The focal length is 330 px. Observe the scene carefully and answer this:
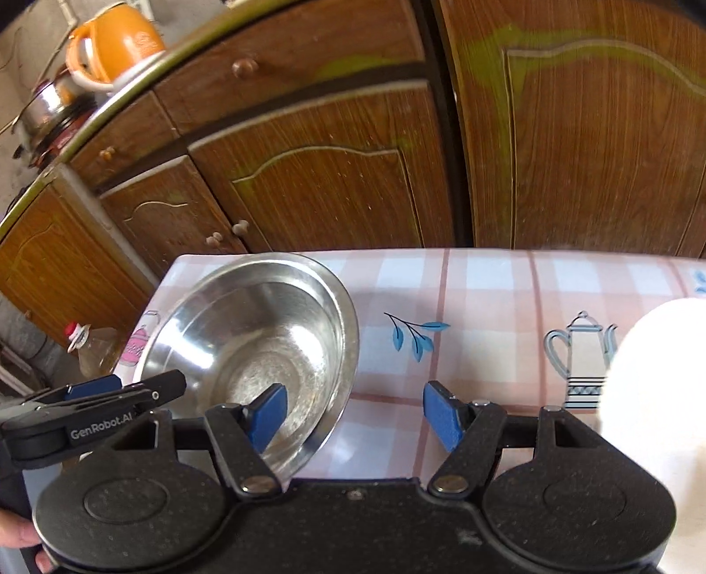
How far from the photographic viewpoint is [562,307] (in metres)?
0.185

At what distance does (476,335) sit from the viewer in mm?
195

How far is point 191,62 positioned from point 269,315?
0.351 meters

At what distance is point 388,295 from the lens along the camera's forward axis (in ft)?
0.770

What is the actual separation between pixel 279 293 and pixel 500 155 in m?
0.275

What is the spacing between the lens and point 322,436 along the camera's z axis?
141 millimetres

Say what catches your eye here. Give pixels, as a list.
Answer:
- white bowl [653,398]
- pot [44,111]
- orange kettle [110,44]

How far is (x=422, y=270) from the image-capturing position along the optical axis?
0.239 m

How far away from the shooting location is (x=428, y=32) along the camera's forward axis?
0.229 meters

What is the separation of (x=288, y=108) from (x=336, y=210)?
161mm

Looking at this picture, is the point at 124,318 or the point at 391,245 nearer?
the point at 391,245

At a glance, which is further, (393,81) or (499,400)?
(393,81)

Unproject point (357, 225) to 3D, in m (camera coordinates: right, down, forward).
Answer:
(0.005, -0.121, 0.464)

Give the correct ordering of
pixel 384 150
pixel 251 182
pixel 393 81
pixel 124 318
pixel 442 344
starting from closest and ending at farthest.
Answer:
pixel 442 344
pixel 393 81
pixel 384 150
pixel 251 182
pixel 124 318

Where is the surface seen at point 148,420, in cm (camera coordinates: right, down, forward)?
(-5.8, 3.1, 7.6)

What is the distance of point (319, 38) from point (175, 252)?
541 mm

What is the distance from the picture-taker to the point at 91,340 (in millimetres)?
641

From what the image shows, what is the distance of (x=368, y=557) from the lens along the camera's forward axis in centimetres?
4.0
